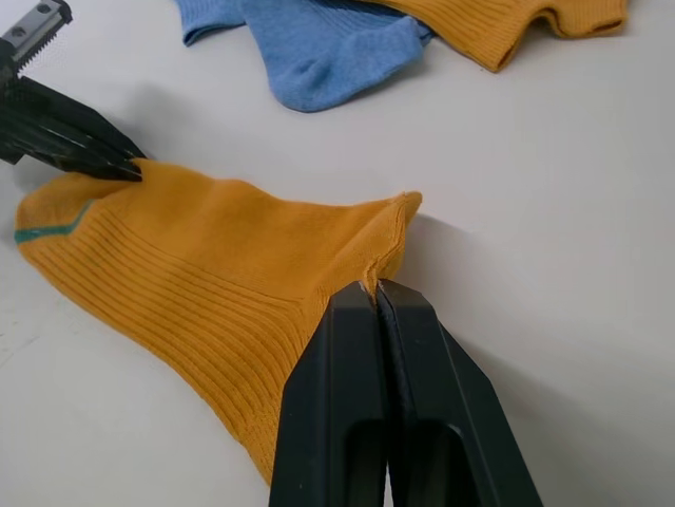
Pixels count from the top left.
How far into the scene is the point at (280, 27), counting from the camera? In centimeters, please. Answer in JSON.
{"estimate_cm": 23.4}
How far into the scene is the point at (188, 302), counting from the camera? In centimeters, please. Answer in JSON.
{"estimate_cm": 15.7}
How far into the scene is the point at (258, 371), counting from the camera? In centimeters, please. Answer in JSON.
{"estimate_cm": 13.1}
